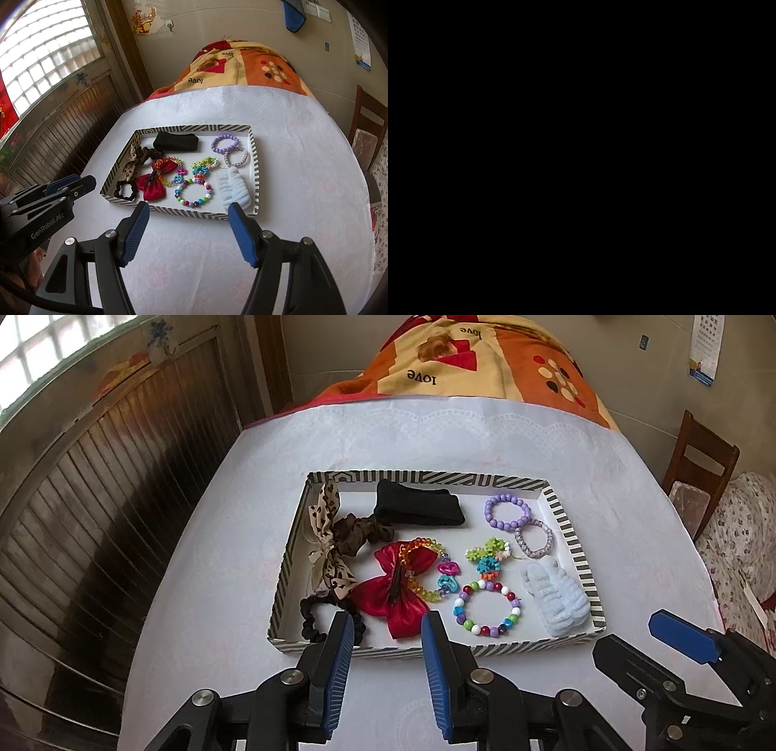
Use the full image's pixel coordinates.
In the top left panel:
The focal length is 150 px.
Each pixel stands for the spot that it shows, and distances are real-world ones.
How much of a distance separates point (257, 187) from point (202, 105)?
0.307m

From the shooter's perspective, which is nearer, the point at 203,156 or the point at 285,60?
the point at 203,156

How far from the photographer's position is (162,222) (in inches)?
10.10

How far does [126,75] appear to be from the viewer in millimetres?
668

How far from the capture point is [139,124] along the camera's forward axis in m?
0.492

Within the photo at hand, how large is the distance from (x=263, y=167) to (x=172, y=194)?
20.3cm

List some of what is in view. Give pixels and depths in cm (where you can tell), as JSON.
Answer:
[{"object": "purple bead bracelet", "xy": [225, 144]}, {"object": "multicoloured bead bracelet", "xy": [194, 194]}, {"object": "black folded band", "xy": [176, 142]}, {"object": "red satin bow", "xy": [155, 184], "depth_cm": 30.3}, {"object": "shallow striped tray", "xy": [254, 169], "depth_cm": 27.7}, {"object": "black scrunchie", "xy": [126, 190], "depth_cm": 31.8}]

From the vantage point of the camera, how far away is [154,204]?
0.934 ft

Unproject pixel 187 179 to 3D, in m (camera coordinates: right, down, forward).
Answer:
(-0.014, 0.047, 0.313)

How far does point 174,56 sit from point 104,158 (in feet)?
2.056

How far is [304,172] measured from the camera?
0.878 ft

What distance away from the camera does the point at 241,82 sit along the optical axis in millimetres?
431

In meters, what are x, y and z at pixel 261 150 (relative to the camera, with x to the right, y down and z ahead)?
(0.160, -0.018, 0.331)

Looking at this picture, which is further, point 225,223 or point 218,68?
point 218,68

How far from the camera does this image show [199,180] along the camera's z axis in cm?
29.8

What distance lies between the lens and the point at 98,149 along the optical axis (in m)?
0.458

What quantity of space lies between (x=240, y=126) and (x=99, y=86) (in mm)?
622

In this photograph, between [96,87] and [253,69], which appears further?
[96,87]
